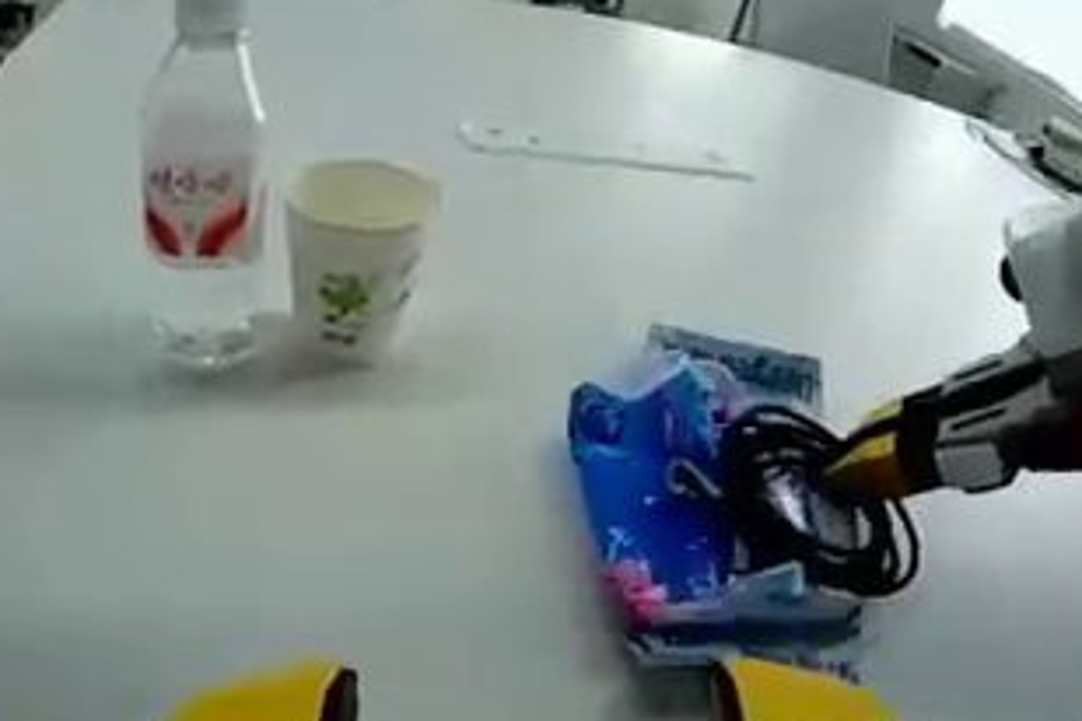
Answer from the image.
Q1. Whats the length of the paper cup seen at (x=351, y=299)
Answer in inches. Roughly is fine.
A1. Roughly 4 in.

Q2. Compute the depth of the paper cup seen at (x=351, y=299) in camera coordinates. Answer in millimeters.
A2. Estimated at 319 mm.

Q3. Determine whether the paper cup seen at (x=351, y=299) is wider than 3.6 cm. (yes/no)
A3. Yes

